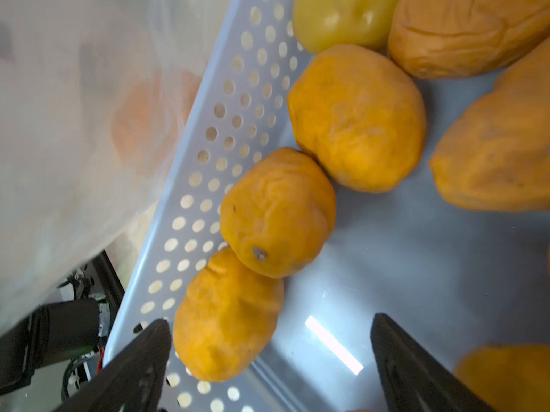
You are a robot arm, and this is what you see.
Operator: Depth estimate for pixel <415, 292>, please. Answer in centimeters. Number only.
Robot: 13.5
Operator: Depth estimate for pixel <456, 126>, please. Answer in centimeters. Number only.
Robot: 9.9
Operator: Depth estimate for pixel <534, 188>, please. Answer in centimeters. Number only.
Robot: 8.6
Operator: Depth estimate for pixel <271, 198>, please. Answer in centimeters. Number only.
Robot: 10.8
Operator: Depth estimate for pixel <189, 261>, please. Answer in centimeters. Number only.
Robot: 17.3
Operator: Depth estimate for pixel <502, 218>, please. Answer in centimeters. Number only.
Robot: 11.8
